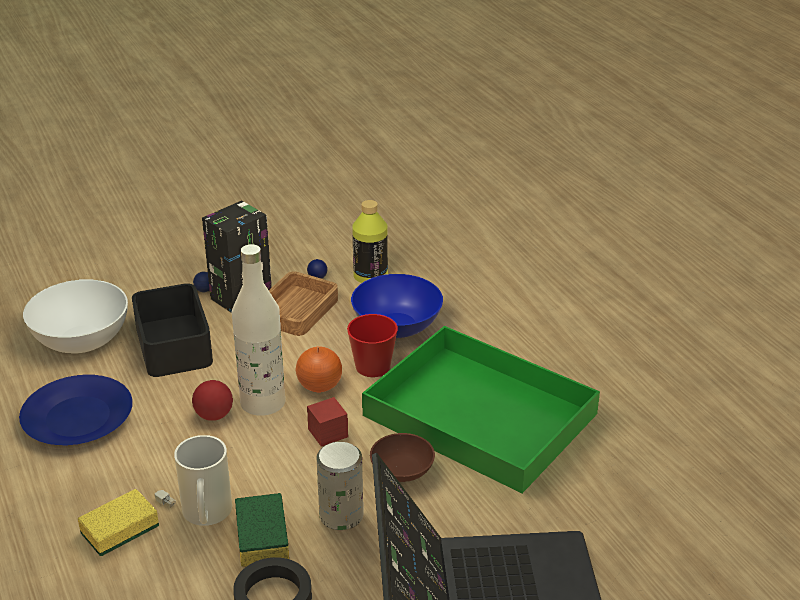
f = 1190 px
**I'd like to know which is nearer the camera: the ball located at (212, 400) or the point at (401, 587).**
Should be the point at (401, 587).

**quick check: the point at (357, 467) or the point at (43, 344) closer to cam?**
The point at (357, 467) is closer to the camera.

**What's the camera's distance to the cup located at (372, 343)? Answer in m. A rough figure will do.**
Roughly 2.0 meters.

